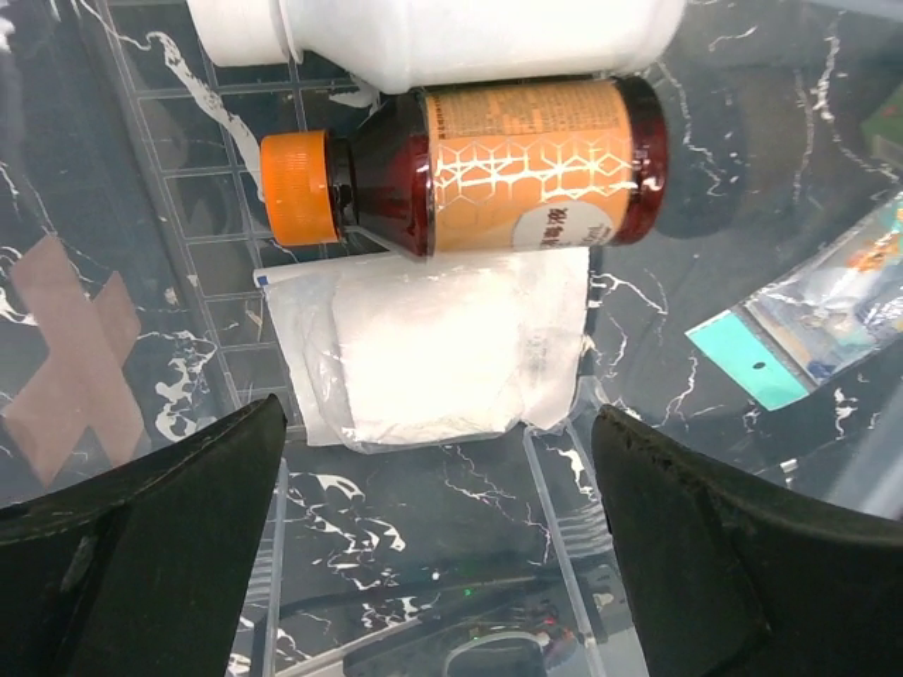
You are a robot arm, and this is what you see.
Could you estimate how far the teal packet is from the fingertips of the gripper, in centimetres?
16.9 centimetres

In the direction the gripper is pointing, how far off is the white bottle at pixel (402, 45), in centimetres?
3.7 centimetres

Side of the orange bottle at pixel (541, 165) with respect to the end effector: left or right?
right

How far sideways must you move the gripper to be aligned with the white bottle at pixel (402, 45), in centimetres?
0.6 centimetres to the left

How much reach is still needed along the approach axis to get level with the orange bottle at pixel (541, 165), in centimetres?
3.4 centimetres

